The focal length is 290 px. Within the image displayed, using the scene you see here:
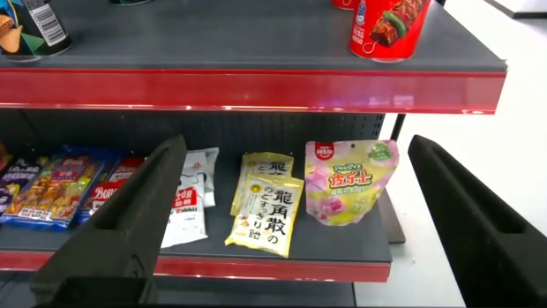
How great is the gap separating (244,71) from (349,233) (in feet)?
1.535

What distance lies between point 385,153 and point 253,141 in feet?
1.141

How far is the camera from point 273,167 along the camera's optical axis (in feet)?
2.403

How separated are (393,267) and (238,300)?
0.600m

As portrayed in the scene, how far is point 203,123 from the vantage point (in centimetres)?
72.4

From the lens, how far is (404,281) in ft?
3.530

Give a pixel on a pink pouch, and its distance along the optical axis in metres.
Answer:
[349,182], 0.556 metres

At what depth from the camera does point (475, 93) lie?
27.5 centimetres

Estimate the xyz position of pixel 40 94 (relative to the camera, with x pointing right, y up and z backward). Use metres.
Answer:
(-0.235, 0.060, -0.295)

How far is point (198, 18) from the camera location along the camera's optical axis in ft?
1.266

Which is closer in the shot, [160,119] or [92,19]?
[92,19]

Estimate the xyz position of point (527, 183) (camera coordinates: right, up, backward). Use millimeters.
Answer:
(1269, -145, -1448)

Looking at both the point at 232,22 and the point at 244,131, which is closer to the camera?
the point at 232,22

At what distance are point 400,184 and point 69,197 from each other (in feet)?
4.287

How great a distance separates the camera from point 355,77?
0.894 feet

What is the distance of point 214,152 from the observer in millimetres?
768

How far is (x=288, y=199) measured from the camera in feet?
2.165

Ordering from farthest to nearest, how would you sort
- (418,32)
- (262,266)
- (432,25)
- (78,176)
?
1. (78,176)
2. (262,266)
3. (432,25)
4. (418,32)
